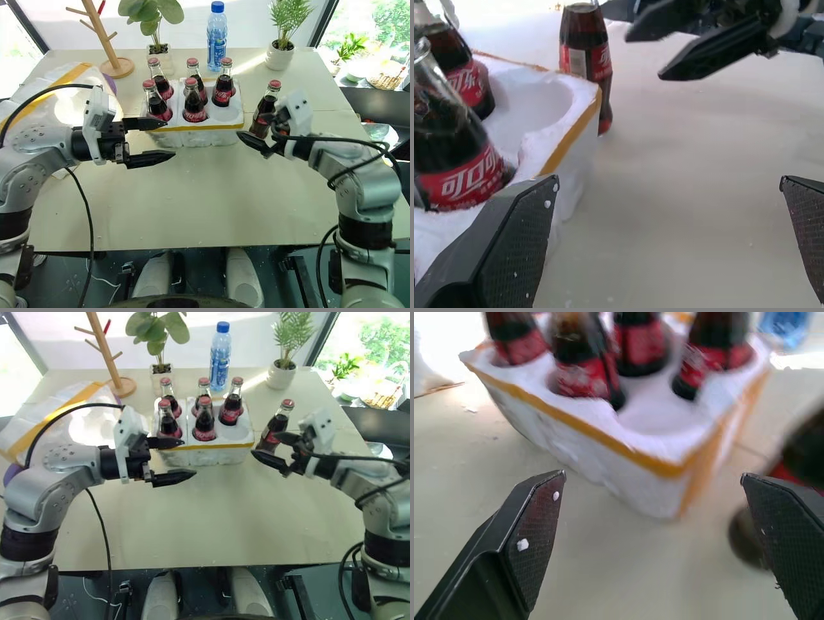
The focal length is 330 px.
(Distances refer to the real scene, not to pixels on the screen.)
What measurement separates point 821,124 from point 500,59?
39.7cm

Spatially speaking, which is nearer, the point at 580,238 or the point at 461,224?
the point at 461,224

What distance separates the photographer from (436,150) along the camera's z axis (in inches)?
6.97

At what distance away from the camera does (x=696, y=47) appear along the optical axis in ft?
0.72

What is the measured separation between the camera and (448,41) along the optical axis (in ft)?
0.82

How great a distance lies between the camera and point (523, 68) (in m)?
0.29

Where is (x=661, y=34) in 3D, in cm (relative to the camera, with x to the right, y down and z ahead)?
(3.8, -10.7, 29.2)

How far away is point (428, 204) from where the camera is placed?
0.19 meters

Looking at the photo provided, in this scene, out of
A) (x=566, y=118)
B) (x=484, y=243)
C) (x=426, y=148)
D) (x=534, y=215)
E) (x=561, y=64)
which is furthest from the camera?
(x=561, y=64)

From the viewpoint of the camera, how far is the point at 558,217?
0.27 meters

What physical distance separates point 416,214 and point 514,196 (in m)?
0.14

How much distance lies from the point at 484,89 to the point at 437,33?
52mm

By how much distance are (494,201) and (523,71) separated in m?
0.24

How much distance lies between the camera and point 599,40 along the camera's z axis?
0.32 meters

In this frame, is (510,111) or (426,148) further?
(510,111)

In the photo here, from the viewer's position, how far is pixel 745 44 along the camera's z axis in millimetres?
225

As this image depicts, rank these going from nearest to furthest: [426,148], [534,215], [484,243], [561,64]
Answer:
[484,243] < [534,215] < [426,148] < [561,64]

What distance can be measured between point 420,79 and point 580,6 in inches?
7.08

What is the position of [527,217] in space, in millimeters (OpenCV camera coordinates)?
(-22, 15, 79)

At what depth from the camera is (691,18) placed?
282 millimetres

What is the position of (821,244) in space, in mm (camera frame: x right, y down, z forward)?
(50, 23, 78)

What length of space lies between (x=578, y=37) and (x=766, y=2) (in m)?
0.17

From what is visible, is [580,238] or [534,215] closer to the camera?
[534,215]
